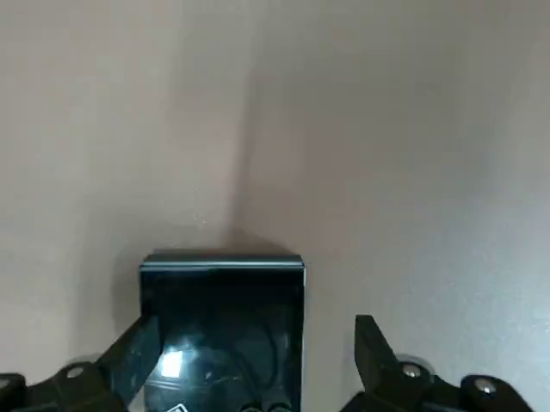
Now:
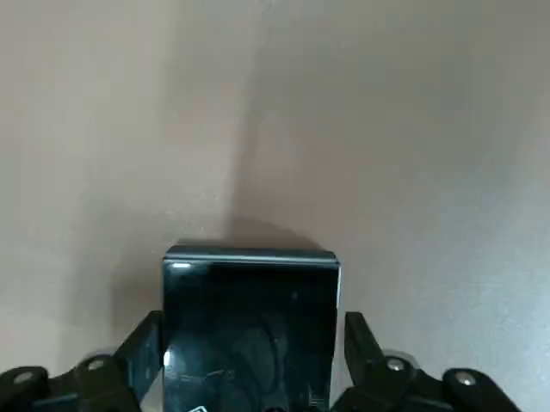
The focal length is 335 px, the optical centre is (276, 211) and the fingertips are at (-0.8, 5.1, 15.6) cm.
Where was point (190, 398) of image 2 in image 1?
[171, 397]
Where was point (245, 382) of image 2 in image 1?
[223, 380]
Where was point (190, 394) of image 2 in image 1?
[171, 393]
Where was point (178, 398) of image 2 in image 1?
[159, 398]
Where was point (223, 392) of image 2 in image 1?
[202, 390]
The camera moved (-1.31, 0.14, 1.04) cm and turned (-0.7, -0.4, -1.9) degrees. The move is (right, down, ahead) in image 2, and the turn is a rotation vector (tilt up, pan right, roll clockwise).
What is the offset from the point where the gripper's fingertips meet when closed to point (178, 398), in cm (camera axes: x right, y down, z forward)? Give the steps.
Match in image 1: (159, 398)
Lens distortion: small
With the camera's turn undone = (159, 398) rotated by (0.7, 0.4, 1.9) degrees = (156, 388)
Shift in x = 156 - 178 = -22 px
Pixels from centre = 156 - 276 = -120 px
Depth = (focal length * move right - pixels from centre * move ahead) / shift = (335 * (-1.31) - (-120) * 1.04) / (-22) = (-438.85 - (-124.8)) / (-22) = -314.05 / (-22) = 14.3 cm
Right of the camera = (x - centre x) * depth / focal length = (178 - 276) * 14.3 / 335 = -4.2 cm
Down from the camera = (y - centre y) * depth / focal length = (398 - 211) * 14.3 / 335 = 8.0 cm
From the fingertips = (right, down, depth) - fingertips = (-4.2, 8.0, 14.3) - (-0.8, 5.1, 15.6) = (-3.4, 2.9, -1.3) cm
Between the fingers? no
